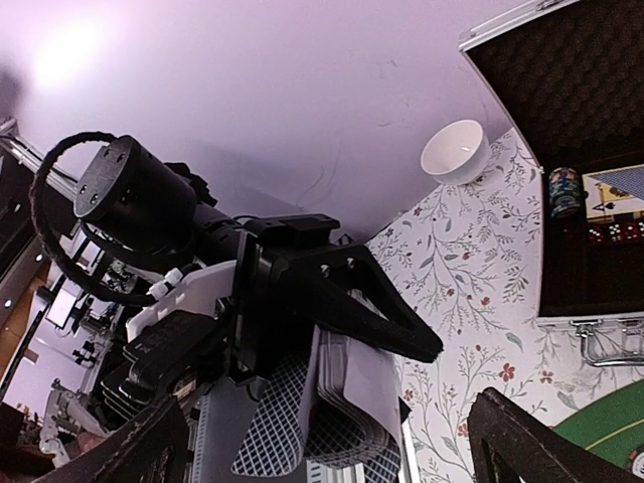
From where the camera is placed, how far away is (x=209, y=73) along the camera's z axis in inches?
19.63

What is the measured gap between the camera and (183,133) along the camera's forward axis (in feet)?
1.839

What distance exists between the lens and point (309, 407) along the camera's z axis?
10.6 centimetres

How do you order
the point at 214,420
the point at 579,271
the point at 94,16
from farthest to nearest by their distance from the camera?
the point at 214,420, the point at 94,16, the point at 579,271

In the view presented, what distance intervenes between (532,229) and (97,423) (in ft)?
3.742

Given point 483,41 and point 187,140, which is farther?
point 187,140

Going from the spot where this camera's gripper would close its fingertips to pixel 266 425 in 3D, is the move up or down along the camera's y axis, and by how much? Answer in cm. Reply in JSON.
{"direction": "down", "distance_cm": 2.7}

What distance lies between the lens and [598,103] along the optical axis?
0.881ft

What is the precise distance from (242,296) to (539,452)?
14.5 centimetres

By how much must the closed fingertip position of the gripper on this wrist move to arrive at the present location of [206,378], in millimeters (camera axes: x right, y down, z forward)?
(-51, 7, 40)

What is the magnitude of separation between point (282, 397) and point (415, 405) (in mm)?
289

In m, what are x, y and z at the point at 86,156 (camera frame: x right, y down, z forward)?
(-0.480, -0.168, 0.565)

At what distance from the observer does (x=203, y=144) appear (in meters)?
0.577

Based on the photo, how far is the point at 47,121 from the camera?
1.666 feet

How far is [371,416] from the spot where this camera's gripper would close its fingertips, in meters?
0.017

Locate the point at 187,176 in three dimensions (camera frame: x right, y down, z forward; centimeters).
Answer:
(-11.2, -5.2, 26.5)

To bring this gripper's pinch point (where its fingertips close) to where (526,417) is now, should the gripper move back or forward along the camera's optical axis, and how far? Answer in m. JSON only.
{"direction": "back", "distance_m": 0.025}

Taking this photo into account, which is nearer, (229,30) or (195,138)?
(229,30)

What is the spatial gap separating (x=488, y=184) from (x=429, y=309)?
0.214 metres

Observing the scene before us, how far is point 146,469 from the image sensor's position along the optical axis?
72 millimetres

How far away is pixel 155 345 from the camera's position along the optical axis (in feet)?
0.360

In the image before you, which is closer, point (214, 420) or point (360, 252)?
point (360, 252)

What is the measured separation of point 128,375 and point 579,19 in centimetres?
39.3

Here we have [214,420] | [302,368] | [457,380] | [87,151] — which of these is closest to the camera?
[302,368]

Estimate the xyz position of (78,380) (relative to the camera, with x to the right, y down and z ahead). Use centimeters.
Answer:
(-251.0, 144.6, 269.4)

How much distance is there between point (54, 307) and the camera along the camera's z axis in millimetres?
2595

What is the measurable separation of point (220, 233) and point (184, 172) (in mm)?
93
